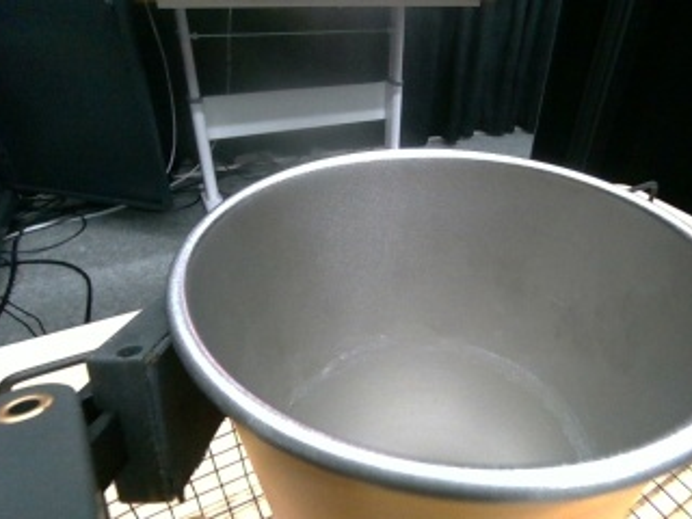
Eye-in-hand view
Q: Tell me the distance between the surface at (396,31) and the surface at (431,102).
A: As the crow flies, the surface at (396,31) to the surface at (431,102) is 2.2 ft.
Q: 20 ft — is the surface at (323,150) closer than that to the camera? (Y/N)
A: Y
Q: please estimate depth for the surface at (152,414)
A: The photo places the surface at (152,414) at a depth of 0.2 ft.
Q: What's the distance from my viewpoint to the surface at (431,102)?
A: By my estimate, the surface at (431,102) is 7.4 ft from the camera.
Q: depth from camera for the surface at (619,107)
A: The distance from the camera to the surface at (619,107) is 4.2 ft.
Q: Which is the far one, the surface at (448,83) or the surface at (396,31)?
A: Depth comparison of the surface at (448,83) and the surface at (396,31): the farther is the surface at (448,83).
